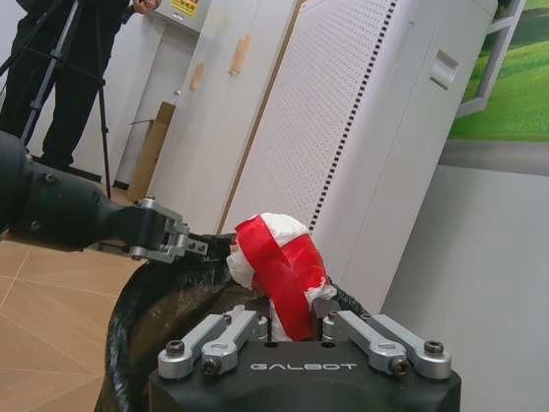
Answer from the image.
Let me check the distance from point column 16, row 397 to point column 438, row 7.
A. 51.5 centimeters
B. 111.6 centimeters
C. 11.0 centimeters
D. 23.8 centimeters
B. 111.6 centimeters
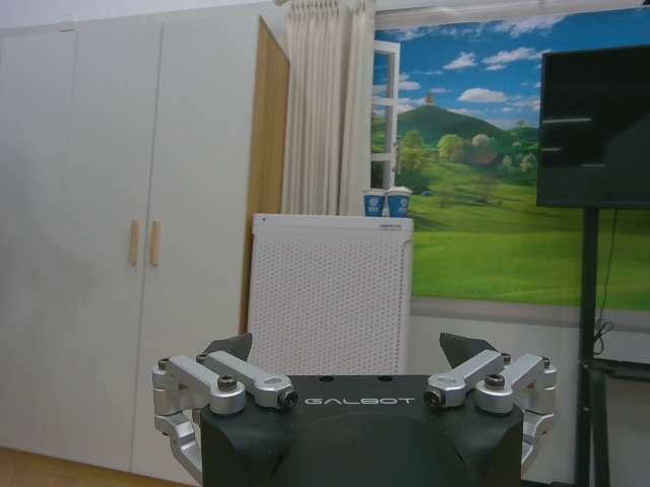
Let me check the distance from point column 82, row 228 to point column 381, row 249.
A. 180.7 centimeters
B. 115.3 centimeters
B. 115.3 centimeters
